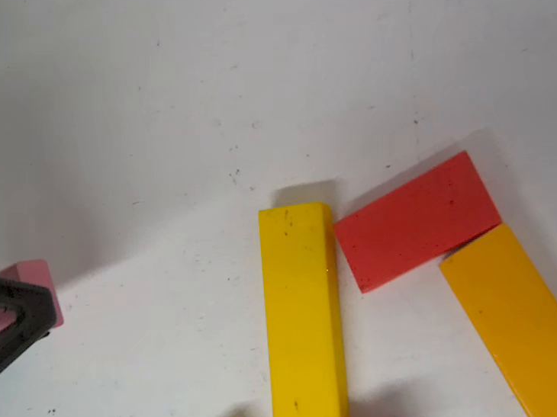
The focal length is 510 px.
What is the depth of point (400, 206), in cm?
20.4
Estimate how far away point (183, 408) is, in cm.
24.3
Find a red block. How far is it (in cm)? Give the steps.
Pixel: (418, 220)
Edge pixels: (347, 261), (485, 186)
Size in pixels = sqrt((485 - 347)^2 + (261 - 186)^2) = 157 px
Physical size: about 6.0 cm
Depth = focal length * physical size / size in pixels = 510 * 6.0 / 157 = 19.5 cm
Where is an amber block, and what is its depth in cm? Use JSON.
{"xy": [549, 362], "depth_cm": 18.4}
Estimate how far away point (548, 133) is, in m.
0.204
